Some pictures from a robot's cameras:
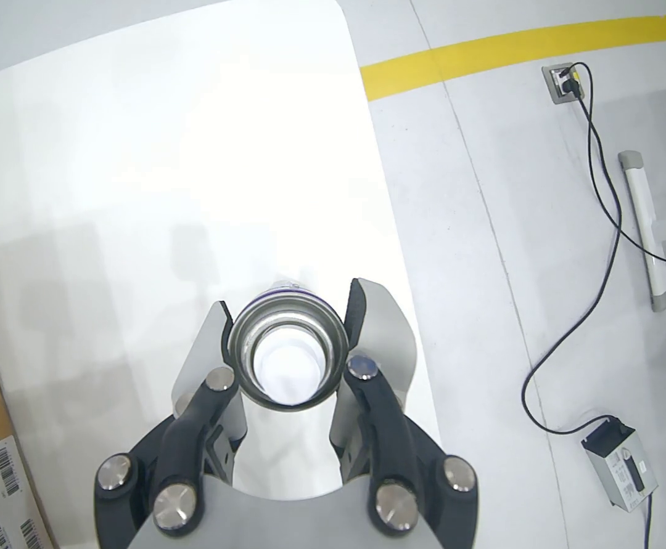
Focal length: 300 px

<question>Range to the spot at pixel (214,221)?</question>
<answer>~498mm</answer>
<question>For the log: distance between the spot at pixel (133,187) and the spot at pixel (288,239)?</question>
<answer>~286mm</answer>
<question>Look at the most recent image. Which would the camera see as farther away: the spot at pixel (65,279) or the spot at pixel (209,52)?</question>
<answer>The spot at pixel (209,52)</answer>
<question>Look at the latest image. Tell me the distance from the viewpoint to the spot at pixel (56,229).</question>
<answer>~464mm</answer>
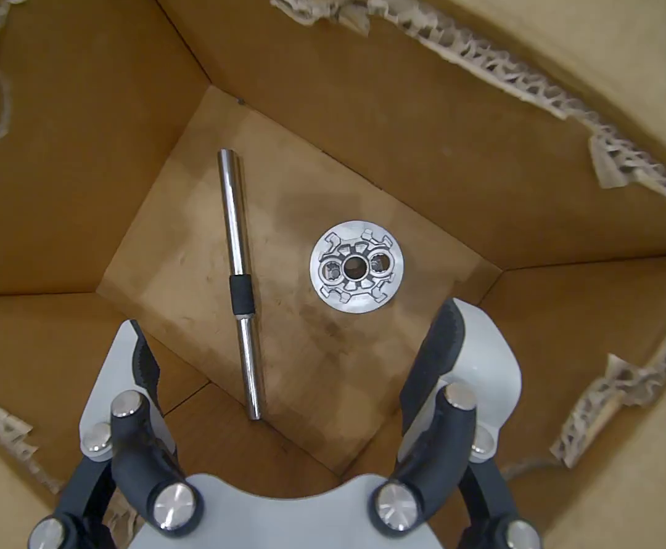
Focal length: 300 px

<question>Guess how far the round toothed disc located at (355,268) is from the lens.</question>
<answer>~248mm</answer>
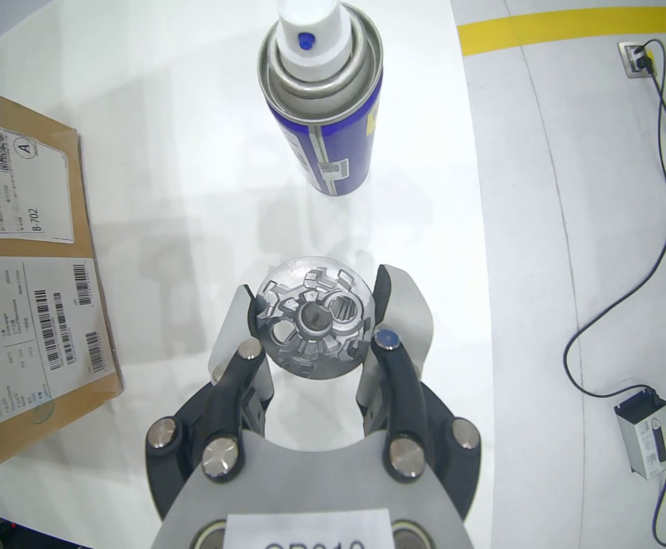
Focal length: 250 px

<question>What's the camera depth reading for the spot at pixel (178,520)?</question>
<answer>~51mm</answer>
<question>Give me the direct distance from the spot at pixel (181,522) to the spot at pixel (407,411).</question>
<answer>~57mm</answer>
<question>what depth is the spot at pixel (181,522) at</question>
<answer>~51mm</answer>
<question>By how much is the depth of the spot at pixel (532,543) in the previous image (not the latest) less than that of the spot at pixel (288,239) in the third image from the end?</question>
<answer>444mm</answer>
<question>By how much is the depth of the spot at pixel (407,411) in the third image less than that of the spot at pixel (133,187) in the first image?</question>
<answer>421mm</answer>
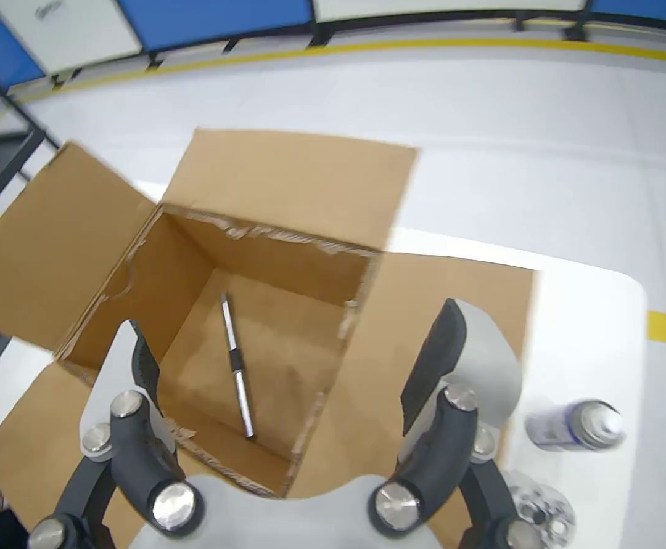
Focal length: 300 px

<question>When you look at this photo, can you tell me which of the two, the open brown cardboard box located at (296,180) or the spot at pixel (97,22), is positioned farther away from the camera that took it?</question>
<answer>The spot at pixel (97,22)</answer>
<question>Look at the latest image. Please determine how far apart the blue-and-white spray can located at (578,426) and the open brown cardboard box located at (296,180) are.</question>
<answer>~355mm</answer>
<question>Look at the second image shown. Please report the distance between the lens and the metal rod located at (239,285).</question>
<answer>~237mm</answer>
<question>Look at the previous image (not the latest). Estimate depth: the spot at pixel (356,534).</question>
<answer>~50mm</answer>
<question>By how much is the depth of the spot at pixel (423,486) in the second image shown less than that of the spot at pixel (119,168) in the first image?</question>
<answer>427mm</answer>
